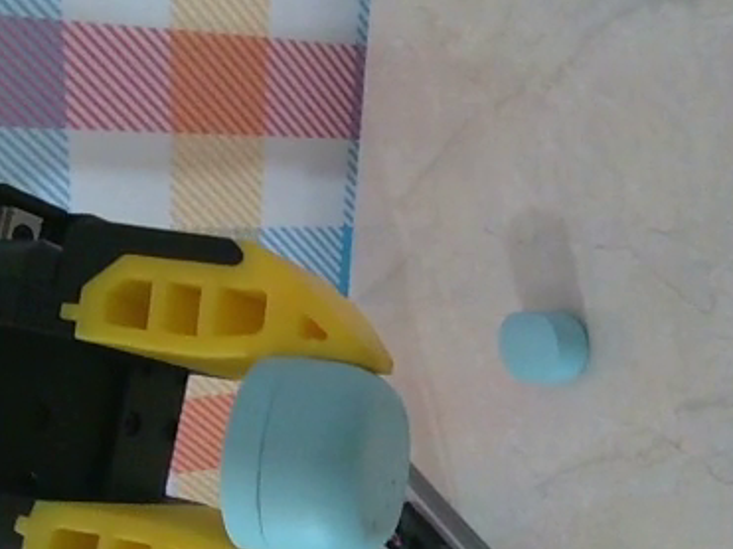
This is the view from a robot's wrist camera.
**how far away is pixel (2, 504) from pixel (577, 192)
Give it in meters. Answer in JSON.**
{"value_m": 0.354}

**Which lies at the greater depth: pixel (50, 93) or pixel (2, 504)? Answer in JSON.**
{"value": "pixel (50, 93)"}

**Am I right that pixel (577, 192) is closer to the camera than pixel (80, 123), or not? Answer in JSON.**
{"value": true}

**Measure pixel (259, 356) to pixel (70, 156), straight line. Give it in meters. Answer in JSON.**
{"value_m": 0.589}

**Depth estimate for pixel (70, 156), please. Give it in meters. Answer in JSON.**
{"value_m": 0.682}

